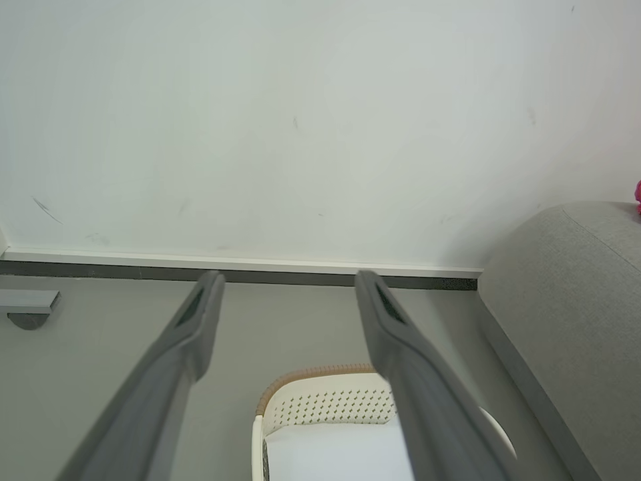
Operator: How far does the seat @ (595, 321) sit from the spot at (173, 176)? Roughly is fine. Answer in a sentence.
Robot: They're about 71cm apart.
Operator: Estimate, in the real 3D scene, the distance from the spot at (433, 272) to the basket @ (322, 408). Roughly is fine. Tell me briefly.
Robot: Just about 48cm.
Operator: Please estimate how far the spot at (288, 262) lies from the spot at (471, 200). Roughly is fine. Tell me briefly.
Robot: Around 41cm.
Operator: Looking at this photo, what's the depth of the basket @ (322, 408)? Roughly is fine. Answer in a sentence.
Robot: I'd estimate 47cm.
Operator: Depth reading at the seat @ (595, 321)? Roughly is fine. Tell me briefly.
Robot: Roughly 49cm from the viewpoint.
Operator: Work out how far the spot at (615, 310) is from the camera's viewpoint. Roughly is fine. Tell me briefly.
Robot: 47cm or so.
